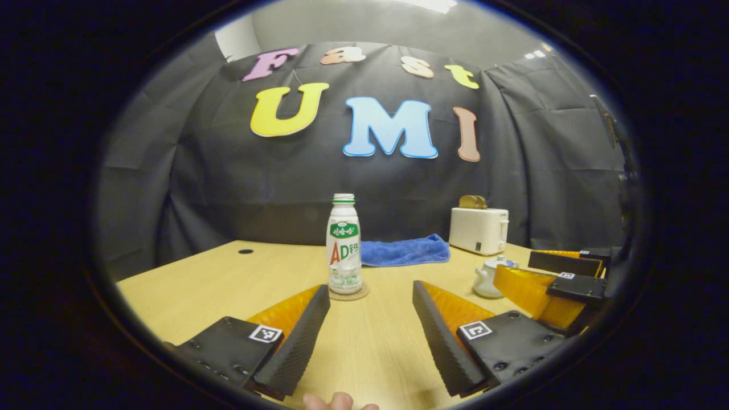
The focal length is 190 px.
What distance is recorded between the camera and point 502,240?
0.501m

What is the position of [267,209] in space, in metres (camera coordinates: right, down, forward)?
(-0.398, 0.009, 0.663)

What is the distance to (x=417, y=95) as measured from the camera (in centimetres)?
68.6

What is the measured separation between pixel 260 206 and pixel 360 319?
0.627 m

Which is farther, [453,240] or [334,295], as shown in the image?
[453,240]

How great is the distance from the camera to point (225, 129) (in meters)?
0.612

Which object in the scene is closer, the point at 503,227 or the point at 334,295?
the point at 334,295

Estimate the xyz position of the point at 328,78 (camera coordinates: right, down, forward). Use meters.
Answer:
(-0.176, -0.698, 0.641)

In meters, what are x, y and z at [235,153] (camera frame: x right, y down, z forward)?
(-0.585, -0.277, 0.628)

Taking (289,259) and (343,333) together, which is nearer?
(343,333)

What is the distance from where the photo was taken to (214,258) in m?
0.432

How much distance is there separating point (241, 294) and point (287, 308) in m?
0.301

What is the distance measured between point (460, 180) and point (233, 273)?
916 millimetres

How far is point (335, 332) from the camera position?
8.24 inches

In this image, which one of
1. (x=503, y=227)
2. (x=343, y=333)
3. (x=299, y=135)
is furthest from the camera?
(x=299, y=135)

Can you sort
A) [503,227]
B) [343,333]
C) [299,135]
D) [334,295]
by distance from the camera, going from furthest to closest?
1. [299,135]
2. [503,227]
3. [334,295]
4. [343,333]

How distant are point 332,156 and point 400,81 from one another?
0.563 m

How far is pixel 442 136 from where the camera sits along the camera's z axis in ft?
2.314

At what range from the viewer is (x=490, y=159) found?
742 millimetres

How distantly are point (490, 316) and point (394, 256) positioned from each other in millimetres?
470

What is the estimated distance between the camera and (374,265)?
1.667 ft

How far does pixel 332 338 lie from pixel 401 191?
1.985 ft

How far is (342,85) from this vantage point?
0.649 metres
